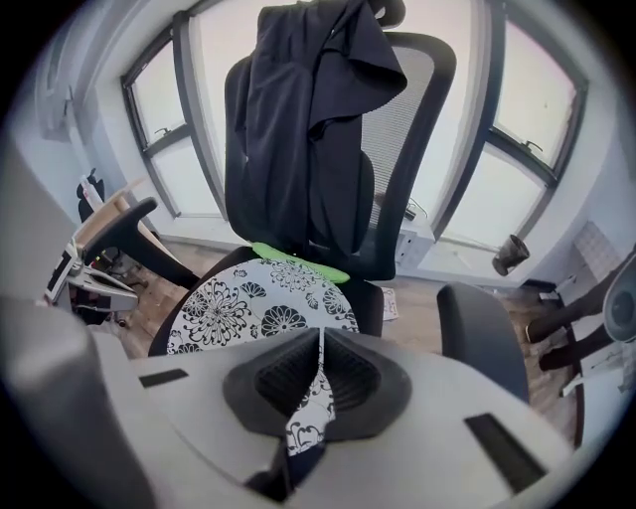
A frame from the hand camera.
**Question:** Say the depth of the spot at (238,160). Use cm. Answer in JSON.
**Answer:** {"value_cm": 30.1}

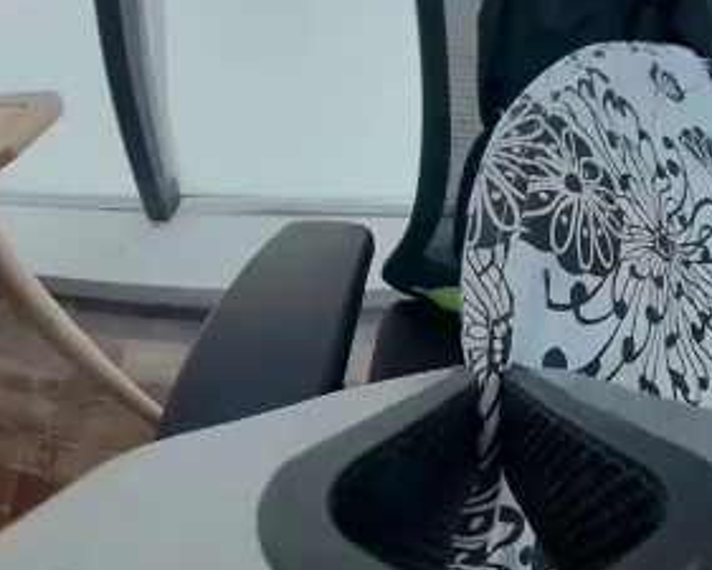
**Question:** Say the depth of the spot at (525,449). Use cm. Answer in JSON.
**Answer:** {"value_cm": 9.7}

